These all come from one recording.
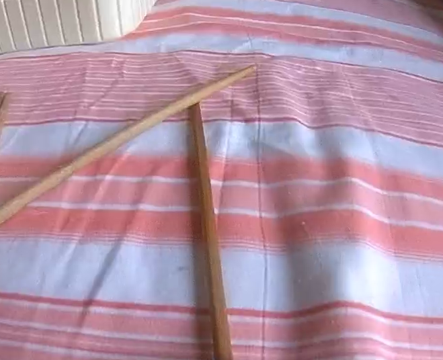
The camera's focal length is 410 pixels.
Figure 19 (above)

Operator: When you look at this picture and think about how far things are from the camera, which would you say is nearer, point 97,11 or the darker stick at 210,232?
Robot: darker stick at 210,232
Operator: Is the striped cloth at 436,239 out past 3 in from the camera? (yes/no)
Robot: yes
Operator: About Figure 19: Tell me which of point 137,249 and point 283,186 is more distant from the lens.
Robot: point 283,186
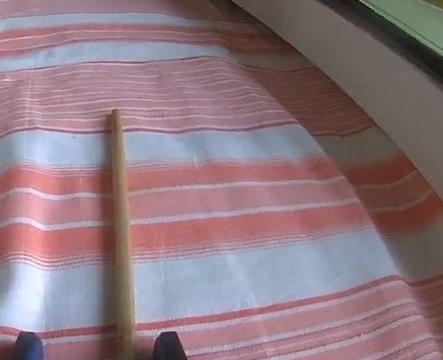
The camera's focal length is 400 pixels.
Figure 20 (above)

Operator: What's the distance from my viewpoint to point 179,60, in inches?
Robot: 10.7
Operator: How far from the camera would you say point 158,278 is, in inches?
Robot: 5.4
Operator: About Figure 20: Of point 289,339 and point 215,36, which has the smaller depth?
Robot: point 289,339
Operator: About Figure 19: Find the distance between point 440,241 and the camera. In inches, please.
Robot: 6.2
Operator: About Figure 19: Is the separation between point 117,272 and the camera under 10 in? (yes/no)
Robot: yes
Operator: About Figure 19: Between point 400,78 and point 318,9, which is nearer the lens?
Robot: point 400,78
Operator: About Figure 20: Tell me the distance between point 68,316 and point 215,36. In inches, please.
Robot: 10.4
